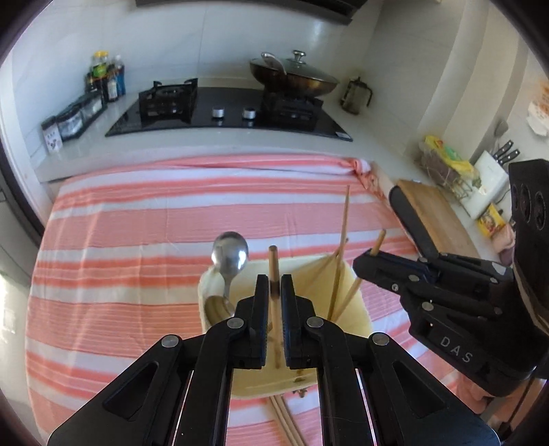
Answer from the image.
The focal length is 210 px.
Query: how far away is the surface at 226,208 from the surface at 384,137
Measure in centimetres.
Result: 75.1 centimetres
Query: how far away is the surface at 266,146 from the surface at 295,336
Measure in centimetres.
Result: 46.6 centimetres
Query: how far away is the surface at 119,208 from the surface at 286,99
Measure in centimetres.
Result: 58.4 centimetres
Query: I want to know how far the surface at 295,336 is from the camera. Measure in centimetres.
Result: 7.3 centimetres
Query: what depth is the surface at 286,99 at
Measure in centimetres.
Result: 60.9 centimetres
